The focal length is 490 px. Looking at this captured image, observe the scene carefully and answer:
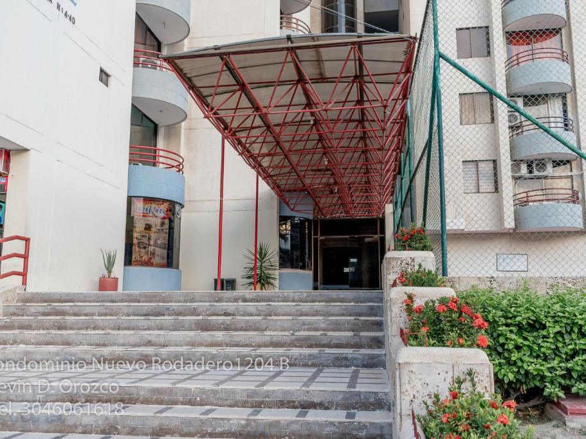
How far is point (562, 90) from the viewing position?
20.2m

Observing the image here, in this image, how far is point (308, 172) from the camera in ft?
54.4

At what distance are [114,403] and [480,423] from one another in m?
3.79

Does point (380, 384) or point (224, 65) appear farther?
point (224, 65)

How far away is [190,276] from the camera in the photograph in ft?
56.0

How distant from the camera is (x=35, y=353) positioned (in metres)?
6.74

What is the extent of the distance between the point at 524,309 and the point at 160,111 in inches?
548

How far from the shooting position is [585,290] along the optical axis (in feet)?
17.0

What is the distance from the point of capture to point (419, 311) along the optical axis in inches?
169

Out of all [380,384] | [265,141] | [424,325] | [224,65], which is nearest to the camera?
[424,325]

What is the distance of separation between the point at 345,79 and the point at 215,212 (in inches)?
320

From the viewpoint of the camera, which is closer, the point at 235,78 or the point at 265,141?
the point at 235,78

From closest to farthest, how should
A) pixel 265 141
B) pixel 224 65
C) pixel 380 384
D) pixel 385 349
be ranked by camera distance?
pixel 380 384, pixel 385 349, pixel 224 65, pixel 265 141

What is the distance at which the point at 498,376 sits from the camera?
14.1 feet

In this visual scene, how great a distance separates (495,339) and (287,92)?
296 inches

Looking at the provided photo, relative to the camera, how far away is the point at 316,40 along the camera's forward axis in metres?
8.86

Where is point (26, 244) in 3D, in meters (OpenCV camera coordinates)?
(-5.45, 0.51, 10.03)

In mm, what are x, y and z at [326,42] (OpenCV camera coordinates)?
(601, -3189, 8776)

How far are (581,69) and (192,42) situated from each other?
15916mm

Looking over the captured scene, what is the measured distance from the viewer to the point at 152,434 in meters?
4.59

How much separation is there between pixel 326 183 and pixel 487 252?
24.4 ft

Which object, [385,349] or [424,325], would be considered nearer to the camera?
[424,325]

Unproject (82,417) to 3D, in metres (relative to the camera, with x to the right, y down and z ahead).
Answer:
(-2.05, 1.93, 4.78)
